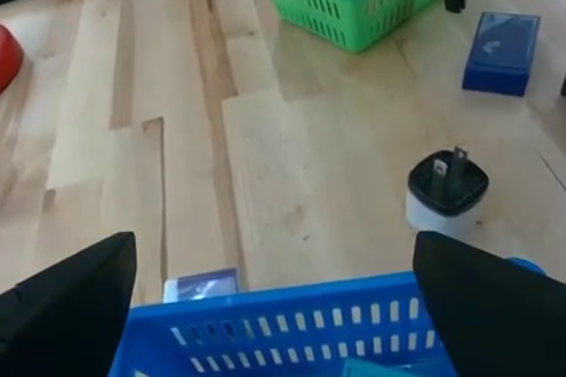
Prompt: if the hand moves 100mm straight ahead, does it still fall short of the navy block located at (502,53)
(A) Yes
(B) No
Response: A

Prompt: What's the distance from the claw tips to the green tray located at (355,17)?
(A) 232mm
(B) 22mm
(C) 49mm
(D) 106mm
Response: A

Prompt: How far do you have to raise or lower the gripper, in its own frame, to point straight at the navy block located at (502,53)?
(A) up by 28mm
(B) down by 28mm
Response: A

